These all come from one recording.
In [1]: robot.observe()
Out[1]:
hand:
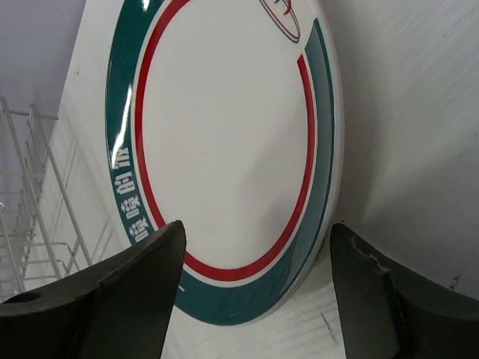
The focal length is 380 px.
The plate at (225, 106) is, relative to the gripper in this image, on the left.
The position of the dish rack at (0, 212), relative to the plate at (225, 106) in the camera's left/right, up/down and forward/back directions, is 0.209 meters left, 0.066 meters down and 0.113 meters forward.
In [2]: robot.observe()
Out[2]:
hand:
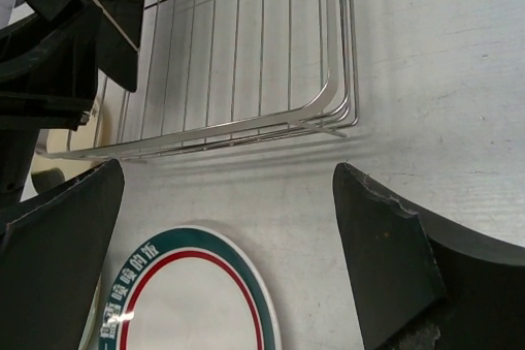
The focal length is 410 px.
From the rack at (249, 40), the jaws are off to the left as seen in the photo.
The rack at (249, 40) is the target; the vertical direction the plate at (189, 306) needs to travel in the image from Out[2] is up.
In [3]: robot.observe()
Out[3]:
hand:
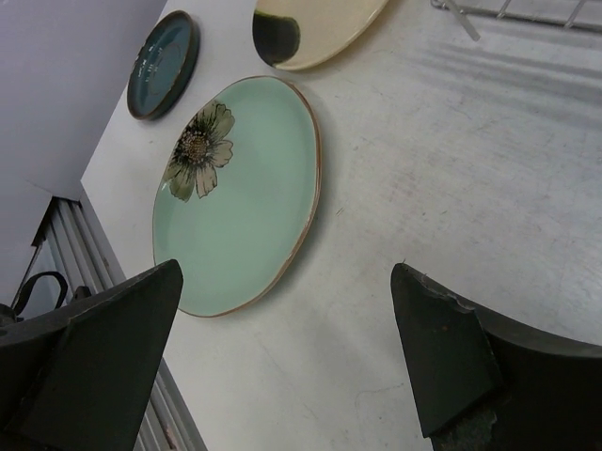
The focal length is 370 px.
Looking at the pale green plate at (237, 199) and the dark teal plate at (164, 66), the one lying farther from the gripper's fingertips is the dark teal plate.
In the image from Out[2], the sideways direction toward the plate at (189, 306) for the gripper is left.
